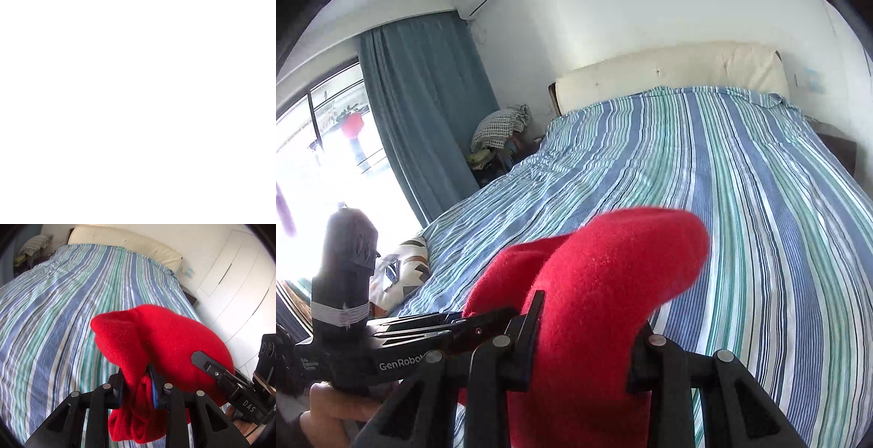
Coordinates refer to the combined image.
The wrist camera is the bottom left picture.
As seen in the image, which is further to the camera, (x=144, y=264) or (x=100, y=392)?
(x=144, y=264)

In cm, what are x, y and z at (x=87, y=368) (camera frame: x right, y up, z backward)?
(-12.7, -7.9, -24.5)

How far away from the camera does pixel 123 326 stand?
14.2cm

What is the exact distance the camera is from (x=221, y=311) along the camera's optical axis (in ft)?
3.622

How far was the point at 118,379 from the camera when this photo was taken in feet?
0.293

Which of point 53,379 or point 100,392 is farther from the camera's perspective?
point 53,379

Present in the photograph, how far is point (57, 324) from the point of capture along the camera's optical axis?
285mm

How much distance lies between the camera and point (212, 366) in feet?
0.279

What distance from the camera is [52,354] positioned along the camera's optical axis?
0.727 ft

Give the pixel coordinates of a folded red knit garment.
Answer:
[165,341]

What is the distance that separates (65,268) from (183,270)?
1.649 meters

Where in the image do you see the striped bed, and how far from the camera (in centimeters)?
(60, 313), 31.7 centimeters

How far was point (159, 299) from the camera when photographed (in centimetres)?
68.7

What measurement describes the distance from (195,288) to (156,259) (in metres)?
0.973

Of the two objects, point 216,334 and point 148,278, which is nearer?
point 148,278

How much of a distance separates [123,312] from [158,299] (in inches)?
23.08

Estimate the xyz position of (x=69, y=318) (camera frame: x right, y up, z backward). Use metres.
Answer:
(-0.240, 0.070, -0.321)

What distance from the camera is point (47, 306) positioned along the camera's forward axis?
12.24 inches

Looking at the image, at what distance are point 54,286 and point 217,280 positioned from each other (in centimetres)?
198.2
